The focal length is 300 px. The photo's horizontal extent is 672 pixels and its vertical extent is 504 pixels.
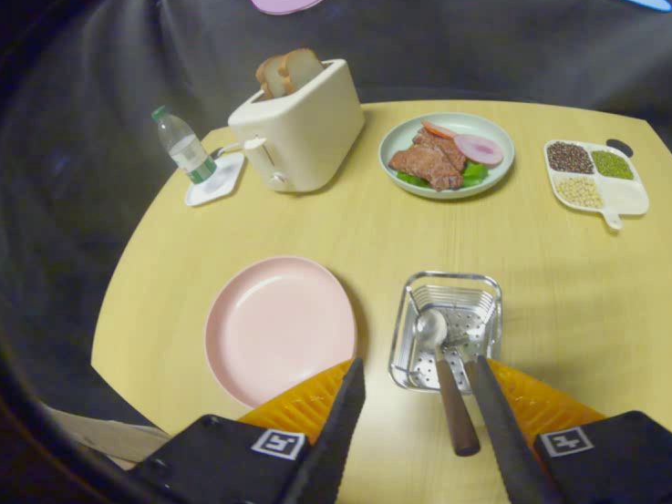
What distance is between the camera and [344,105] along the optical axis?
449 mm

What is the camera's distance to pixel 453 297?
0.262 metres

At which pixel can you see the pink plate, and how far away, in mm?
[280,329], 349 mm

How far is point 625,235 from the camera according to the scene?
24.8cm

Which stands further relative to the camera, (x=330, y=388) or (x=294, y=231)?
(x=294, y=231)

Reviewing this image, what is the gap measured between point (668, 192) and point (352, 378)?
1.795ft

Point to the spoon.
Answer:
(447,380)

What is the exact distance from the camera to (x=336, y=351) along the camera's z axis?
0.307m

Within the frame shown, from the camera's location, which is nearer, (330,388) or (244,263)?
(330,388)

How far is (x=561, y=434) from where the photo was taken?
0.163 feet

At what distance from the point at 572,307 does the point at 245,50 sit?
973mm

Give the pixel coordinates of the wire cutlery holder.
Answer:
[447, 329]

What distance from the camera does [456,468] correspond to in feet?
0.664

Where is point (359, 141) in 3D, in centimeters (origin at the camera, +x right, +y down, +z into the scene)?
(3.3, -23.0, 51.4)

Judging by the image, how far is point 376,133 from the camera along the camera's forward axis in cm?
51.5

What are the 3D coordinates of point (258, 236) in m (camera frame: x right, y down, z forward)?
(-0.123, -0.027, 0.459)

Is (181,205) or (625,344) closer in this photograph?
(625,344)

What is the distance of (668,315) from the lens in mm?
173

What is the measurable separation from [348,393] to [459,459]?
217mm

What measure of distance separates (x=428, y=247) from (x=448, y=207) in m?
0.075
